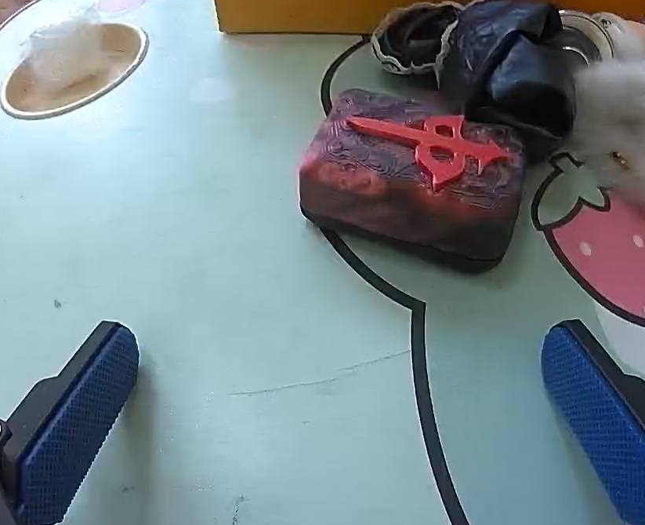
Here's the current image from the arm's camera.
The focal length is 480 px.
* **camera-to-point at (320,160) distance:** 12.2cm
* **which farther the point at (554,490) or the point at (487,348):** The point at (487,348)
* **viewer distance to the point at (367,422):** 10.9cm
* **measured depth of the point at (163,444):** 10.7cm
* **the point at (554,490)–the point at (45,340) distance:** 13.8cm
